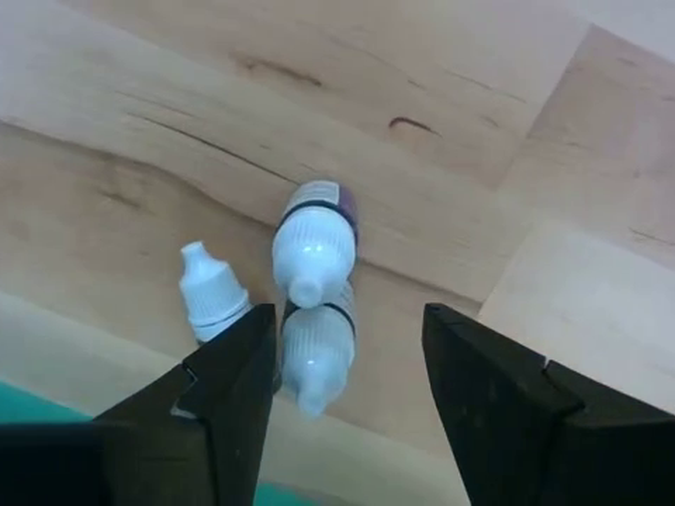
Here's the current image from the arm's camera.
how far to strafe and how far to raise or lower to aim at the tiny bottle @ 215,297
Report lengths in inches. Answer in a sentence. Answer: Depth aside, aligning with the tiny bottle @ 215,297 needs a move of 1.4 in to the left and 0.1 in up.
